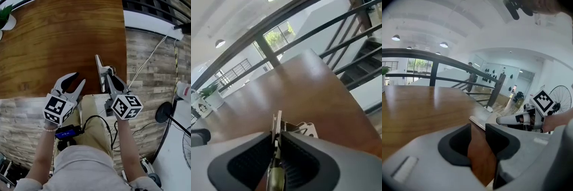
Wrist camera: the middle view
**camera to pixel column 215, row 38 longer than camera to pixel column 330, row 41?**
yes

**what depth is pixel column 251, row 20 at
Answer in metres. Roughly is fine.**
4.4

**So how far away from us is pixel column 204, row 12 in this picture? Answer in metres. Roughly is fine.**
2.5

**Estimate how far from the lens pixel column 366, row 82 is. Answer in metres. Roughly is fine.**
0.9

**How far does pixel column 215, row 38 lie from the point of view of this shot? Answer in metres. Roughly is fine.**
4.4

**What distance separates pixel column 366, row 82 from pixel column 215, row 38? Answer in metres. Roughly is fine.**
6.5

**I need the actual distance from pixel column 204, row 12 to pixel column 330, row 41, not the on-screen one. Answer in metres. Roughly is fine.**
4.7

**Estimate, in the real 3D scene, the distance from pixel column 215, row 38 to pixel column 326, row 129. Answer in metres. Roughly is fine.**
6.6

